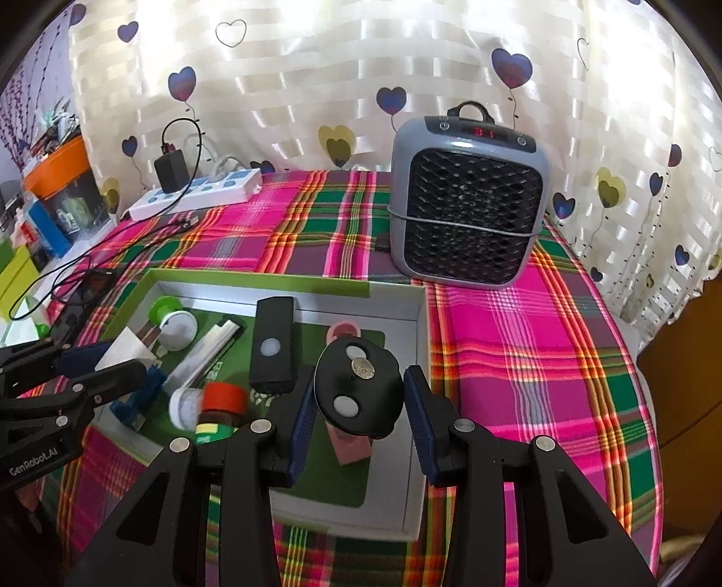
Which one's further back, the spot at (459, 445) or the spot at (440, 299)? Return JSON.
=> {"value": "spot at (440, 299)"}
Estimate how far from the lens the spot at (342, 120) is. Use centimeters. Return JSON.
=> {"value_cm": 35.2}
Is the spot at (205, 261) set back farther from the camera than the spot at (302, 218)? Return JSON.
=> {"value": false}
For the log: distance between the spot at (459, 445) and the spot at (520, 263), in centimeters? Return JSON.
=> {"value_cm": 16.6}
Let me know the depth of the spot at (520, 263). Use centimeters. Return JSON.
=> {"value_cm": 18.7}
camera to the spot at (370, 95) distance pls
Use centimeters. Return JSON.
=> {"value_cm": 31.7}
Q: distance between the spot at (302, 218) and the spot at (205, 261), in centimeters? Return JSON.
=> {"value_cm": 12.2}
